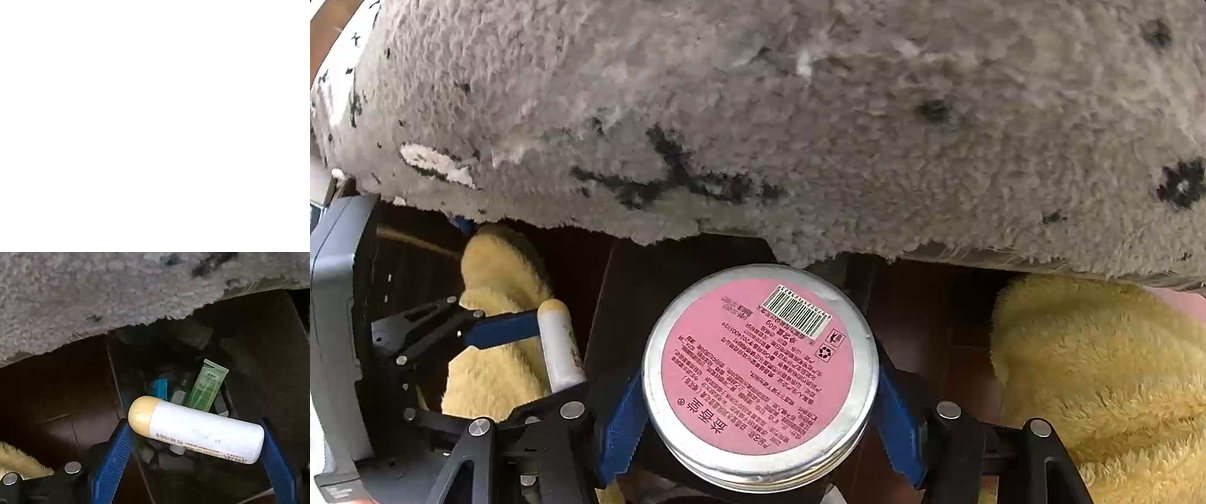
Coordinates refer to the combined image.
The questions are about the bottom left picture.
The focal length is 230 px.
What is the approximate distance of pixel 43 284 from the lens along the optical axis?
3.51 inches

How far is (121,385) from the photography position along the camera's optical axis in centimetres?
18.4

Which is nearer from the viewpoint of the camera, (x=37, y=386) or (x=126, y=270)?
(x=126, y=270)

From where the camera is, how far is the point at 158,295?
12.9cm

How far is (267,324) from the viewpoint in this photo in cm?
21.5

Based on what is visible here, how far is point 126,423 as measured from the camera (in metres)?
0.116

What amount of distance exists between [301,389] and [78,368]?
32.5 cm

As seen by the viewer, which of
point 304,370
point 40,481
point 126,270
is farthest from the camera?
point 304,370

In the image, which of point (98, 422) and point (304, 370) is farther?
point (98, 422)

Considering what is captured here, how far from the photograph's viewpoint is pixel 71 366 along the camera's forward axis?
0.369m

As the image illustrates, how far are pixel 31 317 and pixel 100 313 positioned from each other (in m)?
0.040

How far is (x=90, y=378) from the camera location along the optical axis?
0.371 metres

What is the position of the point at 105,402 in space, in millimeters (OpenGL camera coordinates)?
(-82, -40, -369)

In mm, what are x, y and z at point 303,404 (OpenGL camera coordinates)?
(149, -30, -198)

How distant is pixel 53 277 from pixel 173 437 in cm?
9.0

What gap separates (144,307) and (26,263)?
78 millimetres

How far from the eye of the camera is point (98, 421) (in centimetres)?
36.3
